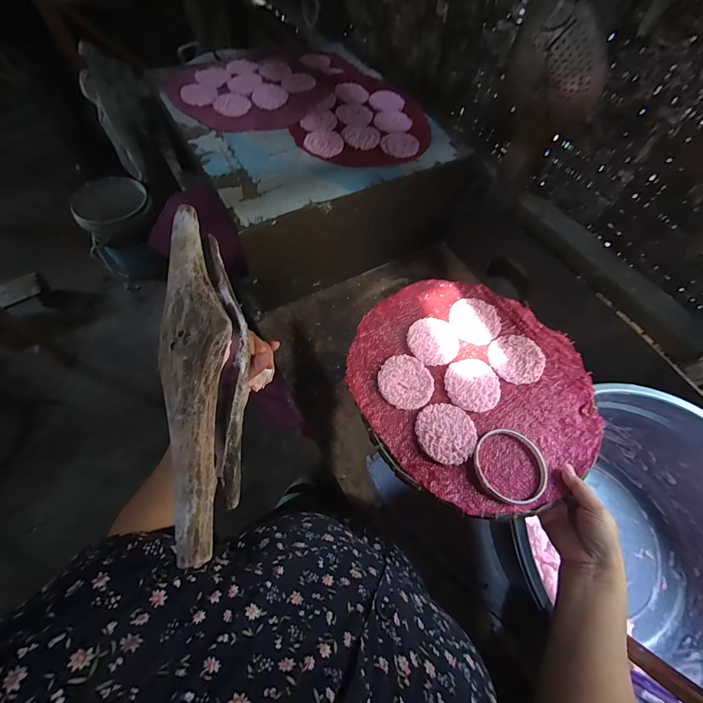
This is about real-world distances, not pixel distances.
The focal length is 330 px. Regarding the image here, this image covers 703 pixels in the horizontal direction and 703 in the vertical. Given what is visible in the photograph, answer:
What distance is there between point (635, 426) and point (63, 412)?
178.5 centimetres

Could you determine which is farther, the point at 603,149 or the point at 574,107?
the point at 603,149

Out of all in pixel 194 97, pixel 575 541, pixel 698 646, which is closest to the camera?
pixel 575 541

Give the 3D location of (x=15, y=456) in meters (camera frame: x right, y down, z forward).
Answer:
(-1.246, 0.391, 1.228)

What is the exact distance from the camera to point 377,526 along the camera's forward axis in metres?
0.571

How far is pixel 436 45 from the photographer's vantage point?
0.870m

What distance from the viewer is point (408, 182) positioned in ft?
2.174

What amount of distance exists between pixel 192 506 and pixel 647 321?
90.2 cm

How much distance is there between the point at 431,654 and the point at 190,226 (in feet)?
1.415

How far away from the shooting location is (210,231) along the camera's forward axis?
0.981m

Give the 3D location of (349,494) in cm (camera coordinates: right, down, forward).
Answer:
(-0.4, 25.3, 58.5)

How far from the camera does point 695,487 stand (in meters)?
0.555

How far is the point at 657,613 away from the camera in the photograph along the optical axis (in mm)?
530

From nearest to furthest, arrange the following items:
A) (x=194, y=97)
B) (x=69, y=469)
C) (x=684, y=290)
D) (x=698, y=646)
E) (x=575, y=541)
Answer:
(x=575, y=541) → (x=698, y=646) → (x=684, y=290) → (x=194, y=97) → (x=69, y=469)

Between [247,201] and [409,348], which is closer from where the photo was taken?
[409,348]

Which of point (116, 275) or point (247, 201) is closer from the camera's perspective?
point (247, 201)

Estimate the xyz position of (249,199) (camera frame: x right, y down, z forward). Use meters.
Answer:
(-0.182, -0.272, 0.593)

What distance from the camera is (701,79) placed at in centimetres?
52.3

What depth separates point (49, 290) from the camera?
1.597m

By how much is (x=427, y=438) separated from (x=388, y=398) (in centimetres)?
7.1

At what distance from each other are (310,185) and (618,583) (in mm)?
708

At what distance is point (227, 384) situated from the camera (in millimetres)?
284

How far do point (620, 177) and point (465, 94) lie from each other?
45.5cm
